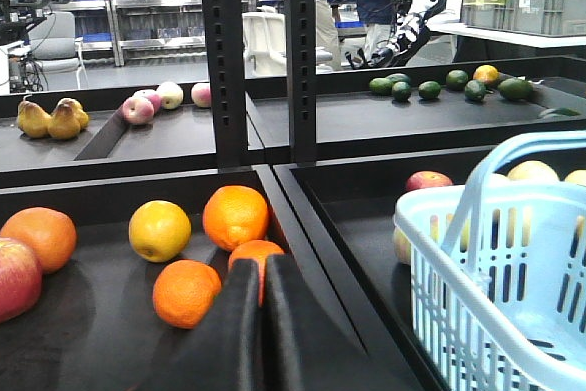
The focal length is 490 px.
Q1. Estimate how much forward motion is left before the fingertips draw even with the oranges. Measure in millimetres. Roughly is fine.
A1. 340 millimeters

Q2. how far left right up down to get on the oranges
Measure in millimetres. Roughly is fine.
A2. Left 74 millimeters and down 245 millimeters

